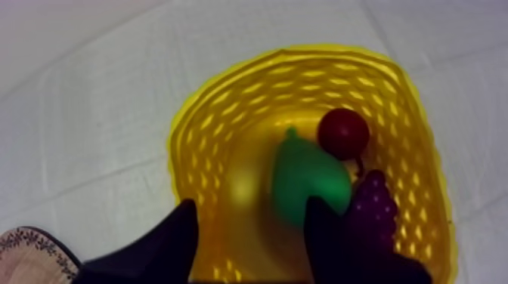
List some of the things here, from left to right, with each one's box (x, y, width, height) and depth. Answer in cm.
1. yellow plastic basket: [168, 45, 289, 238]; 25.6 cm
2. red toy cherry: [318, 109, 52, 66]; 24.3 cm
3. purple toy grapes: [346, 170, 52, 81]; 22.4 cm

